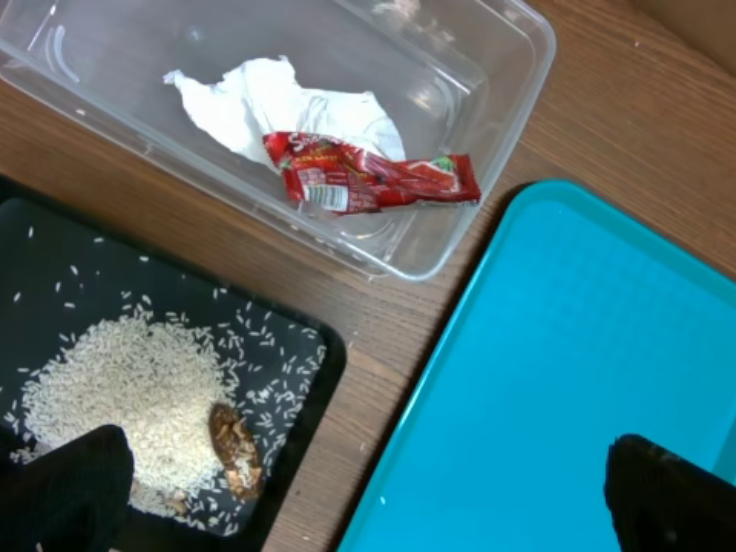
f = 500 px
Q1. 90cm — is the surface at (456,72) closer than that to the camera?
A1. yes

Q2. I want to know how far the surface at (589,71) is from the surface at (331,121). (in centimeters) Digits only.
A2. 23.9

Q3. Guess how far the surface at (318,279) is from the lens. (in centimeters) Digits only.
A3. 37.8

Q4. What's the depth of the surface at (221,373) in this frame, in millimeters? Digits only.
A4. 362

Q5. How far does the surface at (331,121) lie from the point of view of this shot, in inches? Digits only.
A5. 13.5

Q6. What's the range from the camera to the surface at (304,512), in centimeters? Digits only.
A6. 37.5

